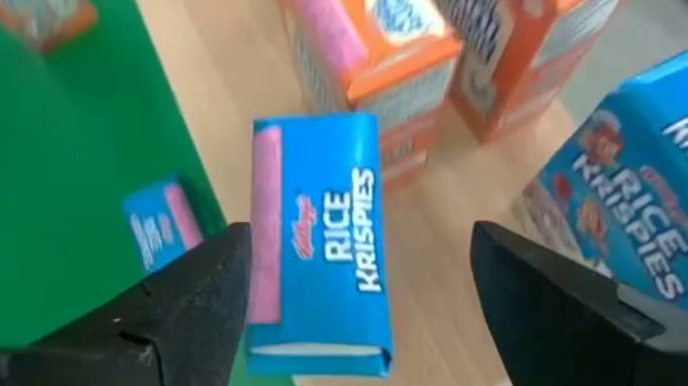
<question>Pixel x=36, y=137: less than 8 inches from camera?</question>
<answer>No</answer>
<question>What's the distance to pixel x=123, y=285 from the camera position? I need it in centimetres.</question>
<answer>Around 40.4 centimetres.</answer>
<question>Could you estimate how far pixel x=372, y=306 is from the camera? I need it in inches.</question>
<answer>4.8 inches, roughly.</answer>
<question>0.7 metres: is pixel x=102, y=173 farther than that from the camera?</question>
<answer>No</answer>
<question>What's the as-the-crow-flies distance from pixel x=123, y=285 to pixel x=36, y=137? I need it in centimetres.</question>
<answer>Approximately 17.5 centimetres.</answer>
